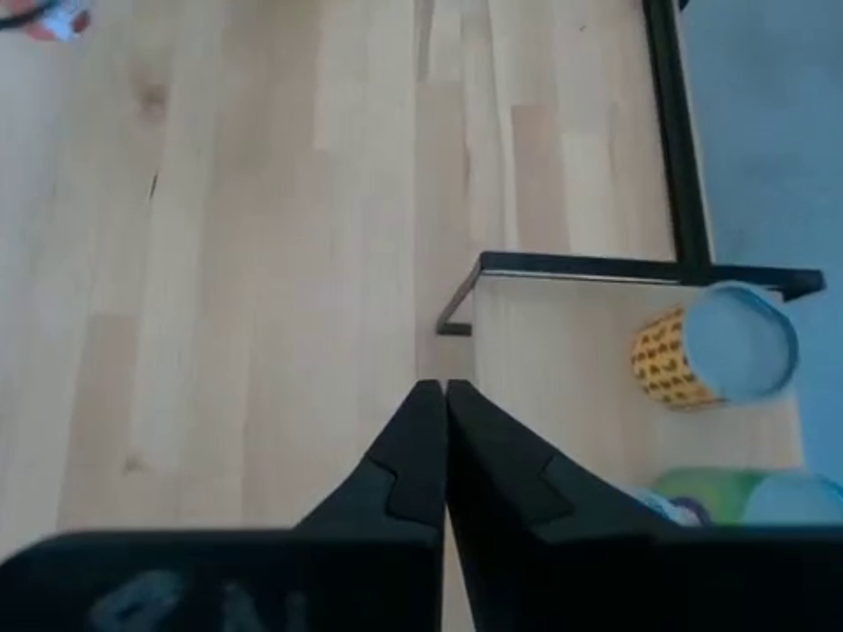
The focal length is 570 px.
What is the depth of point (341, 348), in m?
0.486
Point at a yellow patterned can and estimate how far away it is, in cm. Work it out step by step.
Location: (715, 351)
Edges: (705, 289), (722, 402)
Size in pixels = sqrt((722 - 705)**2 + (402 - 289)**2) = 114 px
True size ~ 5.8 cm
Depth = focal length * true size / size in pixels = 570 * 5.8 / 114 = 29.0 cm
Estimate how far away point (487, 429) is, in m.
0.081
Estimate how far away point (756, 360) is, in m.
0.291
